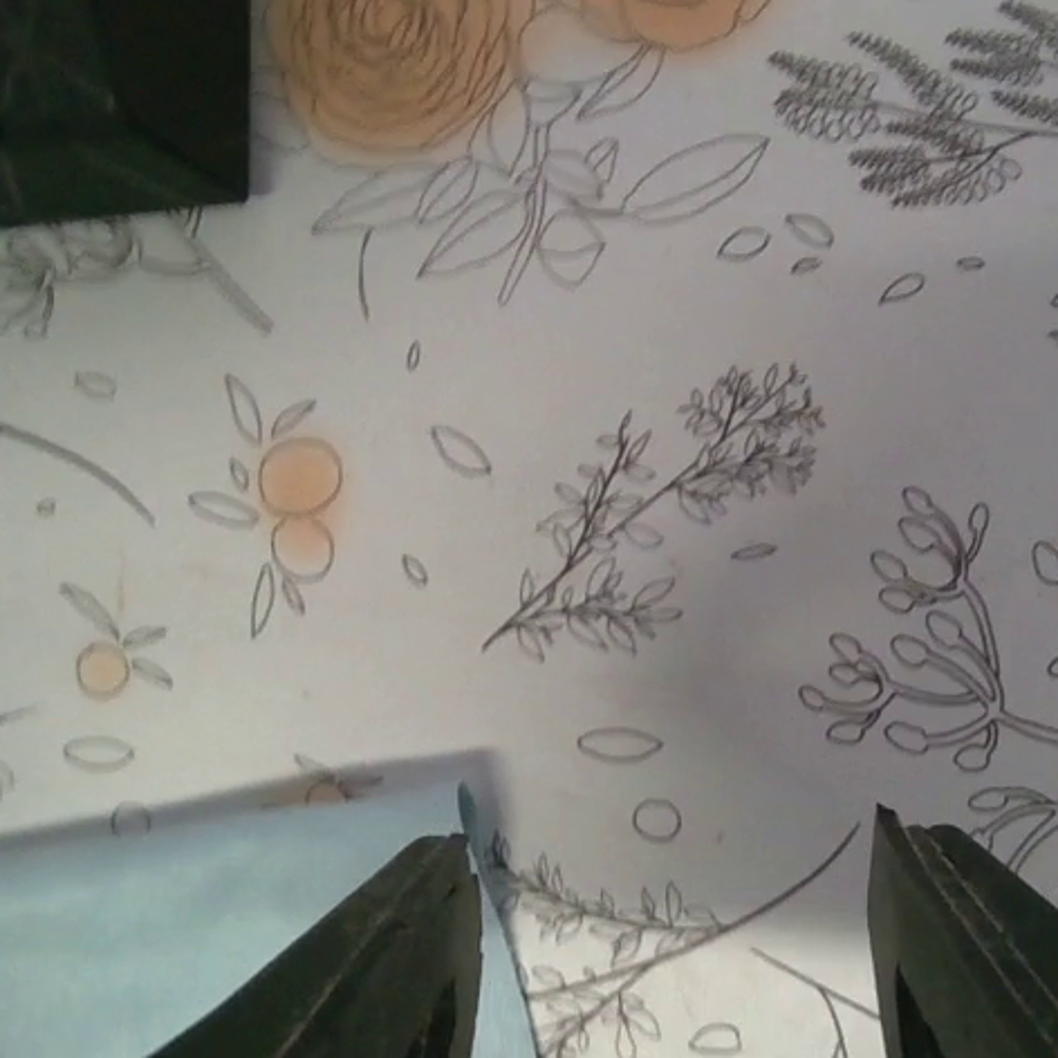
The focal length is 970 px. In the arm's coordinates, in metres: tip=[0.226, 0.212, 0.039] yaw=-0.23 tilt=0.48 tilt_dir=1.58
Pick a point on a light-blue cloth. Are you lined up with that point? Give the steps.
Light-blue cloth: at (7, 958)
Going straight down, the gripper lands at: (729, 807)
Gap right in the picture ~ -0.110 m
Gap up in the picture ~ -0.026 m
Picture right, in the arm's axes = (cos(yaw), sin(yaw)) = (cos(-0.23), sin(-0.23)) = (0.974, -0.228)
Picture up, in the arm's axes = (-sin(yaw), cos(yaw)) = (0.228, 0.974)
Move = gap right * picture right + gap up * picture up = -0.110 * (0.974, -0.228) + (-0.026) * (0.228, 0.974) = (-0.113, 0.000) m
Target = tip + move = (0.226, 0.212) + (-0.113, 0.000) = (0.113, 0.212) m
Length of the move = sqrt((-0.113)**2 + 0.000**2) = 0.113 m
Lined up (within 0.02 m)? 0.113 >= 0.02, so no
